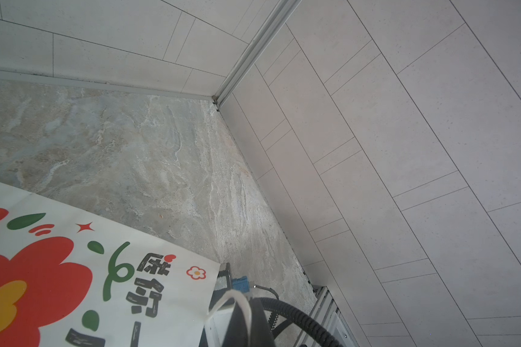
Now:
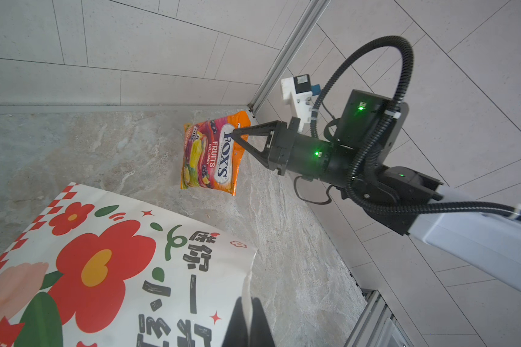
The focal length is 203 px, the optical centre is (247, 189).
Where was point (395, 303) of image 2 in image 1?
[340, 297]
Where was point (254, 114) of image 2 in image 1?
[219, 107]
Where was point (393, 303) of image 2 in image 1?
[339, 297]
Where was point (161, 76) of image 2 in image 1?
[109, 50]
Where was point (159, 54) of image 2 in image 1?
[106, 23]
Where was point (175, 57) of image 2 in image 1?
[127, 30]
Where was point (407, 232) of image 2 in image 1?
moved
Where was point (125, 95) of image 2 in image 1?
[59, 65]
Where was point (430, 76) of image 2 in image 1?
[382, 93]
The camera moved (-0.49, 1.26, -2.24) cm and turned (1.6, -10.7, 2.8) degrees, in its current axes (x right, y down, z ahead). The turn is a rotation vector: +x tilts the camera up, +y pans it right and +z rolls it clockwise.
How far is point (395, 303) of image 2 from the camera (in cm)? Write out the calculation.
Match in image 1: (340, 297)
Lens distortion: small, but non-square pixels can throw off triangulation
Depth ≈ 61.2 cm
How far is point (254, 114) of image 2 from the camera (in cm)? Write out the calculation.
Match in image 1: (219, 107)
Lens distortion: small, but non-square pixels can throw off triangulation
Depth ≈ 82.1 cm
